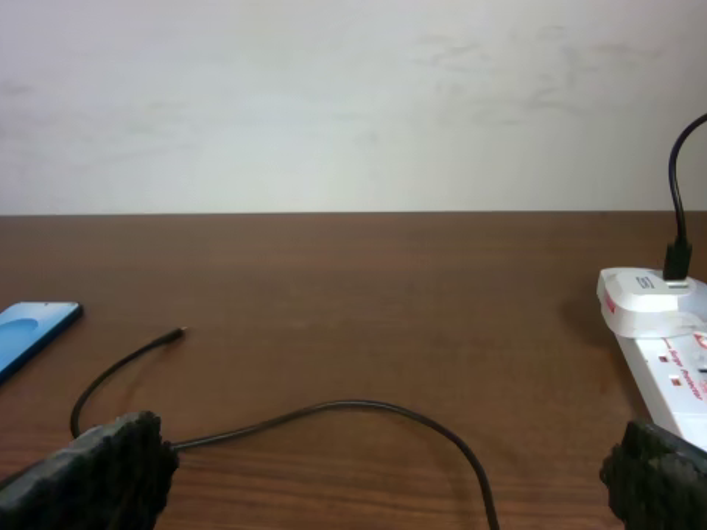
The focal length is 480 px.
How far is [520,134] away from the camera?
56.2 centimetres

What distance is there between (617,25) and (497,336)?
374mm

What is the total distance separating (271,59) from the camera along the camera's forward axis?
57.0 cm

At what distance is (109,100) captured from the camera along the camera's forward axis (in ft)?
2.06

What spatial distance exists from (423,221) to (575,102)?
0.23 m

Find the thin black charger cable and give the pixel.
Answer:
(354, 405)

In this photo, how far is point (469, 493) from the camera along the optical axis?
26.8 cm

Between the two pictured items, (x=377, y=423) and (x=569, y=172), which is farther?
(x=569, y=172)

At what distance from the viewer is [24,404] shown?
0.37 meters

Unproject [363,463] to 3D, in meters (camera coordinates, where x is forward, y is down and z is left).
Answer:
(0.294, 0.122, -0.006)

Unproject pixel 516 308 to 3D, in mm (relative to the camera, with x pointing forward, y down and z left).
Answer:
(420, 39, -147)

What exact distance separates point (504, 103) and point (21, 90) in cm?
60.8

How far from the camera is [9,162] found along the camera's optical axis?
69.5 cm

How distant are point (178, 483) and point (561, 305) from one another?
0.33 meters

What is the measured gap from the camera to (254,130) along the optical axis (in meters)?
0.61

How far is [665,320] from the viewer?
319 mm

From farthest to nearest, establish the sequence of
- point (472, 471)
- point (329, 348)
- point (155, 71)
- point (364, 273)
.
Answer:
point (155, 71), point (364, 273), point (329, 348), point (472, 471)

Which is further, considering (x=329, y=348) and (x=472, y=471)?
(x=329, y=348)
